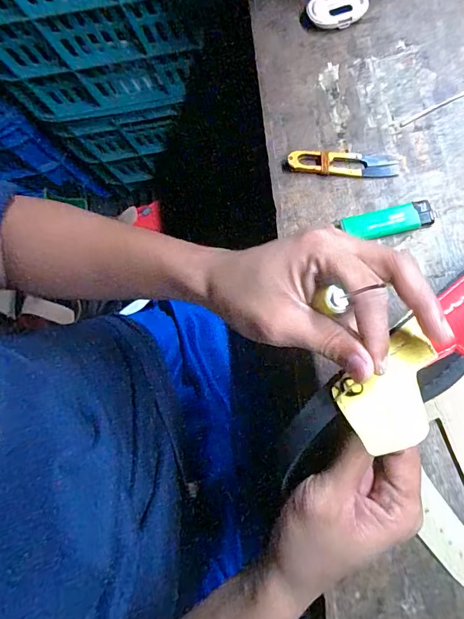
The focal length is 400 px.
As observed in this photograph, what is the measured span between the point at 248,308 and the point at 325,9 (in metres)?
0.345

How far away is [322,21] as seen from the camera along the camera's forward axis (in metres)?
0.375

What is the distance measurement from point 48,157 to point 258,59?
20.33 inches

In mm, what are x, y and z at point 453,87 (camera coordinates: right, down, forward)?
(221, -223, 340)

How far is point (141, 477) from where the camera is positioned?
0.413 meters

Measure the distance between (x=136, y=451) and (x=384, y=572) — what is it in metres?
0.239

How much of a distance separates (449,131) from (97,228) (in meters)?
0.325

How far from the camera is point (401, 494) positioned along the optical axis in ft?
0.739

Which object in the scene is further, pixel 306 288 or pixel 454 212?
pixel 454 212

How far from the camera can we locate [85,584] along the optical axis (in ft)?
1.184

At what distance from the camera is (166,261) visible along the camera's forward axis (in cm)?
29.5

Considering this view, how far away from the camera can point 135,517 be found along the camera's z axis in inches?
15.46

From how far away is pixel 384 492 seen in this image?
235 millimetres

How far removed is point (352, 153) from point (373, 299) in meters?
0.213

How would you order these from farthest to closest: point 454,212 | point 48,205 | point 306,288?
point 48,205 > point 454,212 > point 306,288

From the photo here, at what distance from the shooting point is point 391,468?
0.746 ft

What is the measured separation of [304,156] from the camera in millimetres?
356

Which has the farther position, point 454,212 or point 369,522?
point 454,212

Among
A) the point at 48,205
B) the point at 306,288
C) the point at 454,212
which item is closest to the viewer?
the point at 306,288

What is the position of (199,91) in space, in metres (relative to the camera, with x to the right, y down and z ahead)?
(-0.044, -0.364, 0.654)

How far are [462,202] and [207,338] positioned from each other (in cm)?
30.6

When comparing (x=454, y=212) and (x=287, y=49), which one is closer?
(x=454, y=212)

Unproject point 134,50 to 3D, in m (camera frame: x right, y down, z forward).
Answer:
(-0.129, -0.375, 0.581)
